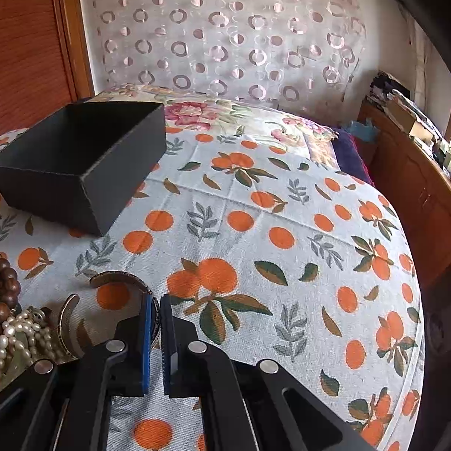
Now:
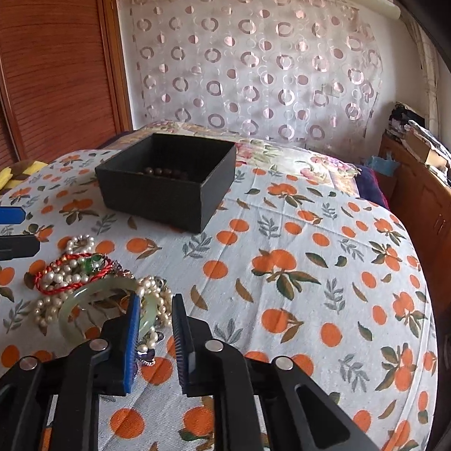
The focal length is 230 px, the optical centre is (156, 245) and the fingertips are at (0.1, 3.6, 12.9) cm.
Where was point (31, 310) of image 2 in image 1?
out of view
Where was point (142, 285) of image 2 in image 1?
[12, 325]
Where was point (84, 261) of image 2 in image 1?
out of view
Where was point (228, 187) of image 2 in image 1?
[154, 163]
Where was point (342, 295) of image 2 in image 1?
[304, 330]
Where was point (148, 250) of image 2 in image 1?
[39, 265]
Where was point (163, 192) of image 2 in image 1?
[49, 188]
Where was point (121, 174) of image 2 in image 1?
[6, 170]
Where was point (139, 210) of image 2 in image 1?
[35, 209]
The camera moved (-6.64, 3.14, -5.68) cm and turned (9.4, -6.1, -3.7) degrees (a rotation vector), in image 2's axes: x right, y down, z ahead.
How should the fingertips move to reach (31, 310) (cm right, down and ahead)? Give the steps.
Same point in image 1: out of view, so can't triangulate
Depth ≈ 17.8 cm
Right of the camera ≈ -11.2 cm
Down from the camera ≈ 5.8 cm
From the fingertips = (right, down, depth) - fingertips = (-11.2, 5.8, 17.8) - (0.1, 3.6, 12.9) = (-11.3, 2.2, 4.9) cm
Between the fingers? no
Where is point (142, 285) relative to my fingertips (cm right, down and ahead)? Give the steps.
Same point in image 1: (12, 325)
Lens distortion: too large to triangulate
Depth ≈ 15.4 cm
Right of the camera = (x - centre x) · depth / focal length = (142 - 156) · 15.4 / 230 = -0.9 cm
Down from the camera = (y - centre y) · depth / focal length = (285 - 245) · 15.4 / 230 = 2.7 cm
From the fingertips = (right, down, depth) - fingertips = (-0.9, 2.7, 15.4) - (0.1, 3.6, 12.9) = (-1.0, -0.9, 2.5) cm
Between the fingers? no
